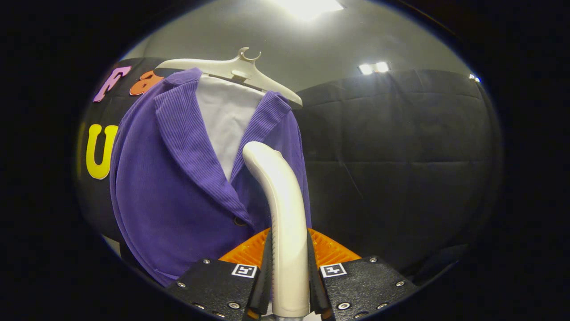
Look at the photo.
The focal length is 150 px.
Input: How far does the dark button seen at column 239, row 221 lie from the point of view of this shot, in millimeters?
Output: approx. 189 mm
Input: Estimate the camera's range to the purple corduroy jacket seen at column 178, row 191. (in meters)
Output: approx. 0.145 m
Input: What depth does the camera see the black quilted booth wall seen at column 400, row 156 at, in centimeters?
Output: approx. 47.9 cm
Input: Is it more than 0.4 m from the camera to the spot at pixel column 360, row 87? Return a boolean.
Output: true
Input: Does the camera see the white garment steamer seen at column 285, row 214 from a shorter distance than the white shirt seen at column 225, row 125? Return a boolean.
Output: true
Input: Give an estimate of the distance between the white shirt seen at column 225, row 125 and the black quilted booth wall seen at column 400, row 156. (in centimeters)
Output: approx. 63.0 cm
